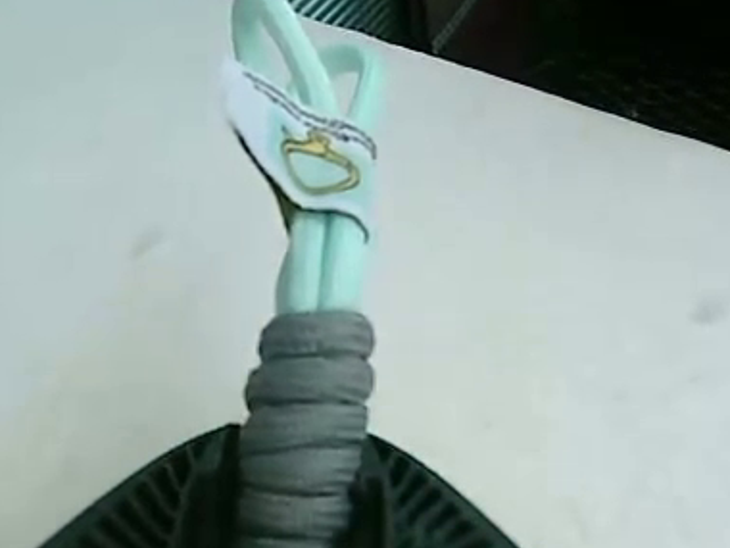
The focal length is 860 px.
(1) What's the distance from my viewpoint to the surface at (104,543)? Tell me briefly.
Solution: 10.2 centimetres.
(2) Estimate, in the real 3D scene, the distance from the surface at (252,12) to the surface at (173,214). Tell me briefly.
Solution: Estimated: 29.0 centimetres.
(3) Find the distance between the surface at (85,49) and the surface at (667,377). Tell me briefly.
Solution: Close to 38.1 centimetres.
